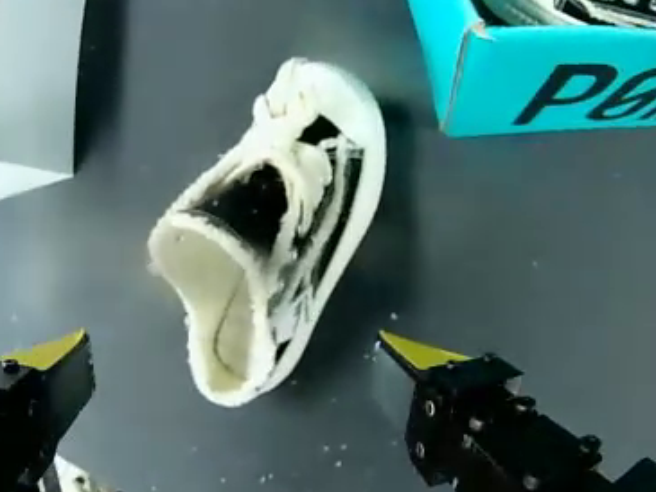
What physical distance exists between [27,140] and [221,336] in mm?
286

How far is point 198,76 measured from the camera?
318 millimetres

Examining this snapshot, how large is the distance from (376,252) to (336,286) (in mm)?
40

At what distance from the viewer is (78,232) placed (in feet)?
1.165

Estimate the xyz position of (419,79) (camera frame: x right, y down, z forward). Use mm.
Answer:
(77, -126, 274)

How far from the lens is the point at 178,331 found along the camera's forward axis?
12.78 inches

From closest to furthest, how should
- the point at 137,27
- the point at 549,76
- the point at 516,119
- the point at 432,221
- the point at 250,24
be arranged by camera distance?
1. the point at 549,76
2. the point at 516,119
3. the point at 432,221
4. the point at 250,24
5. the point at 137,27

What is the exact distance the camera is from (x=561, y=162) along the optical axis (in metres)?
0.250

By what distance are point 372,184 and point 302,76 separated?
86mm

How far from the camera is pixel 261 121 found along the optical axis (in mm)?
226

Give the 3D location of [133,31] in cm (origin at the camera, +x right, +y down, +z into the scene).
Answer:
(-20.9, -24.3, 33.8)

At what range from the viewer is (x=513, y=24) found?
0.235m

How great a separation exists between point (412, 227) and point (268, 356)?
137 mm

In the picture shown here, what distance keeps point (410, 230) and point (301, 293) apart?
0.317ft

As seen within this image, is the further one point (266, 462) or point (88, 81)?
point (88, 81)

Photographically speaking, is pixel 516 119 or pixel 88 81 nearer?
pixel 516 119

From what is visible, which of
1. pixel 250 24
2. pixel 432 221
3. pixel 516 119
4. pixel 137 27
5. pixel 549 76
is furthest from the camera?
pixel 137 27

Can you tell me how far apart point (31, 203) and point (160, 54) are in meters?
0.263

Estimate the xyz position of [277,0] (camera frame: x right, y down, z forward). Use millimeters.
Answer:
(-36, -226, 299)

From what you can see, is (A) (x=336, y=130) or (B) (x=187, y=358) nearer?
(A) (x=336, y=130)

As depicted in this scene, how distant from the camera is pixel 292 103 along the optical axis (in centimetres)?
21.6

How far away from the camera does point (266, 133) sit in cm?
21.7

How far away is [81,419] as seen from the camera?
0.362 metres
